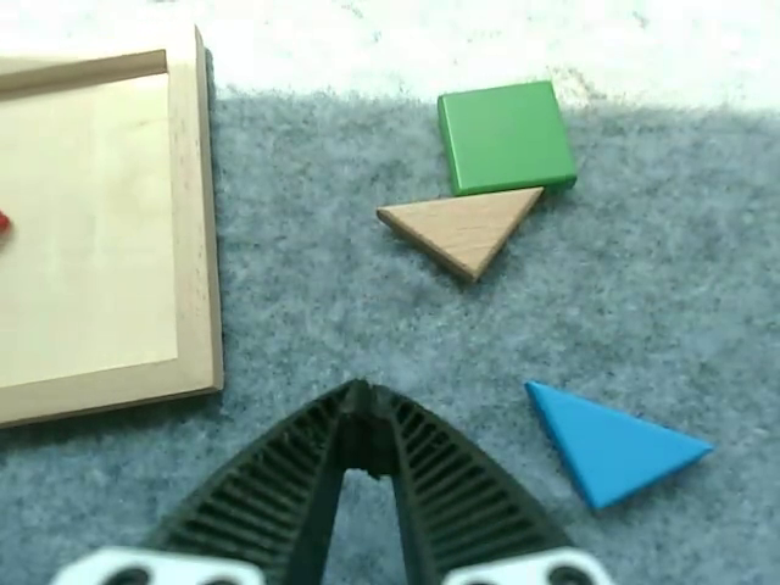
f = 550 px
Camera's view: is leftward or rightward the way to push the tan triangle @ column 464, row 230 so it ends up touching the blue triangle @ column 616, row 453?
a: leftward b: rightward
b
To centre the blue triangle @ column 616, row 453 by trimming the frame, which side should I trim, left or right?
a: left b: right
a
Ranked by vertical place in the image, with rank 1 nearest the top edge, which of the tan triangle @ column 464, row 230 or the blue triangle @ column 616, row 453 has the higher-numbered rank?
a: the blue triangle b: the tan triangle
a
